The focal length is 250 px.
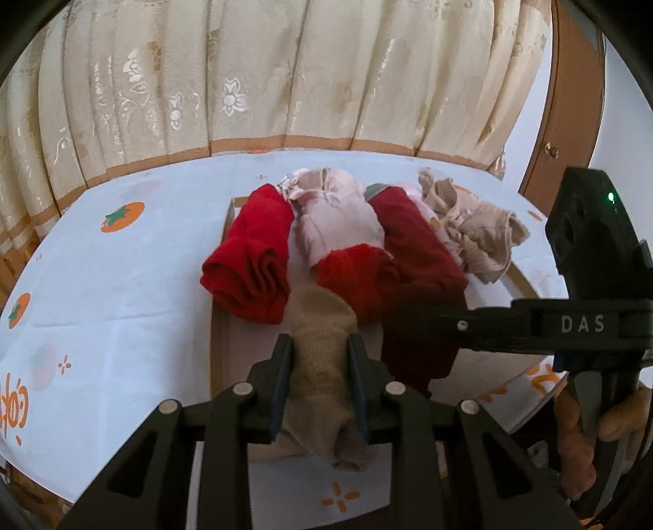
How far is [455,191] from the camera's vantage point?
0.821 feet

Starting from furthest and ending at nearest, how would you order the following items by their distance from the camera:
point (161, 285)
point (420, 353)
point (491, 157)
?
point (491, 157), point (161, 285), point (420, 353)

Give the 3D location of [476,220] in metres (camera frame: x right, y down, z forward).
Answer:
(0.174, -0.065, 0.233)

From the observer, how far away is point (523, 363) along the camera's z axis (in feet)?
0.551

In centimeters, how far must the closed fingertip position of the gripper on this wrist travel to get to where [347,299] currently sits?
4.3

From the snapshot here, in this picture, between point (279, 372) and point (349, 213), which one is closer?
point (279, 372)

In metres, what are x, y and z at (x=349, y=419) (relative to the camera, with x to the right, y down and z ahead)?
(0.012, 0.056, 0.087)

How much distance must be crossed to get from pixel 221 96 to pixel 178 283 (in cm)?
40.1

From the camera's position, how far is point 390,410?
73 millimetres

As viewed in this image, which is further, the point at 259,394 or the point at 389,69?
the point at 389,69

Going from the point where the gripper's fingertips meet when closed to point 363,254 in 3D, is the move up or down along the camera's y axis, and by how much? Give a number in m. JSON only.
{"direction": "up", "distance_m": 0.052}

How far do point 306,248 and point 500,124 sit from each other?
75.4 centimetres

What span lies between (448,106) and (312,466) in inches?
28.45

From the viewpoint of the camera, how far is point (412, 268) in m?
0.192

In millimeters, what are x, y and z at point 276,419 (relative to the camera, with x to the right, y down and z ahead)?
(-14, 47, 74)

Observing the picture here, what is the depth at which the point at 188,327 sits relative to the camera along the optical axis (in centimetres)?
17.6

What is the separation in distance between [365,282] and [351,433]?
10.3cm

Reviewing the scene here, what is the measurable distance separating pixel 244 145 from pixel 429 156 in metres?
0.479

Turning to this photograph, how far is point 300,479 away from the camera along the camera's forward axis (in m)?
0.109

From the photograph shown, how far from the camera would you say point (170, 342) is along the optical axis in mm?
164

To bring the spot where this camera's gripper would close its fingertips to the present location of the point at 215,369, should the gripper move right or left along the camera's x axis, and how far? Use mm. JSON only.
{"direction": "left", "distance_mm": 63}

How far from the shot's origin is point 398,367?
0.135 metres

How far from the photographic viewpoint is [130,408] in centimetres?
12.1

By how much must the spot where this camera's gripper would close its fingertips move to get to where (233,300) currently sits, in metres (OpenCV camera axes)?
(-0.055, -0.021, 0.022)

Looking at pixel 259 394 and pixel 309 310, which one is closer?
pixel 259 394

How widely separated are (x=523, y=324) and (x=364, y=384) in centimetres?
6.5

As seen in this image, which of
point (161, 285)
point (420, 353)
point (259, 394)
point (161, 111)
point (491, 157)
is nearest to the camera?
point (259, 394)
